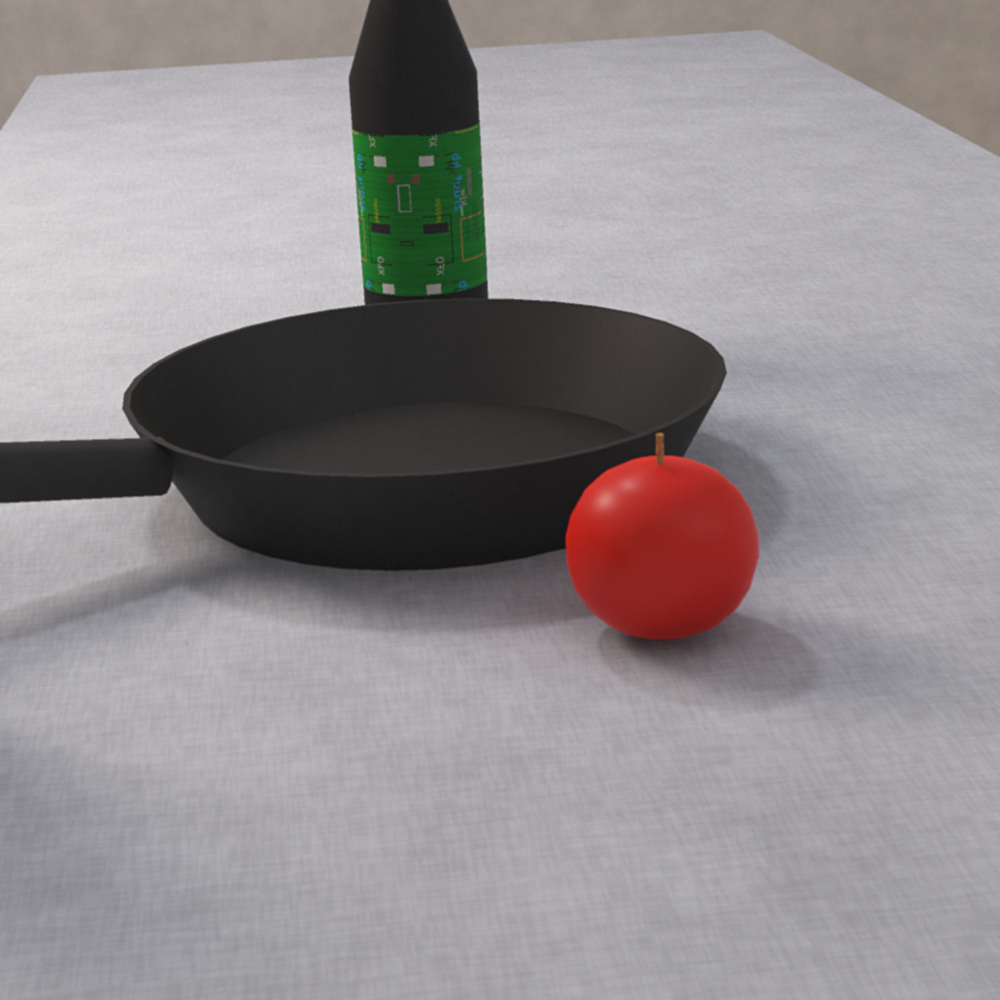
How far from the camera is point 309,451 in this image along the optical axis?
2.858ft

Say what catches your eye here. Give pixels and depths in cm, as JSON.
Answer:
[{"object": "pan", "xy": [393, 420], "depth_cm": 90.6}]

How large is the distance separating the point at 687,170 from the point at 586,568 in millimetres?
793

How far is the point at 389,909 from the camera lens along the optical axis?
53.3 centimetres

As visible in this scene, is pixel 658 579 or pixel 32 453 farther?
pixel 32 453

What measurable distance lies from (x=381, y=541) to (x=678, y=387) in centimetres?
17.5

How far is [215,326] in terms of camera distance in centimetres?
108.4

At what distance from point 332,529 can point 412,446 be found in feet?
0.453

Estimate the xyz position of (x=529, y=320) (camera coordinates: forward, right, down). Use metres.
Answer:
(0.924, 0.013, -0.080)

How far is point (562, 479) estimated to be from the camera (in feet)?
2.402

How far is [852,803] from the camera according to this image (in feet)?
1.883

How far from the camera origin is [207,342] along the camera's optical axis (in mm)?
888

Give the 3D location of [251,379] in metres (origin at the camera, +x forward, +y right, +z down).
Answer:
(0.898, -0.108, -0.052)

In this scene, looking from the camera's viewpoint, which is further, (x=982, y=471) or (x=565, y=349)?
(x=565, y=349)

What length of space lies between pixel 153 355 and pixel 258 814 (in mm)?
493

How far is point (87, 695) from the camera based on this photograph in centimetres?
66.4

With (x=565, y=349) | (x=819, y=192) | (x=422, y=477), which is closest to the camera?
(x=422, y=477)

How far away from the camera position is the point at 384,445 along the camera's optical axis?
2.867ft
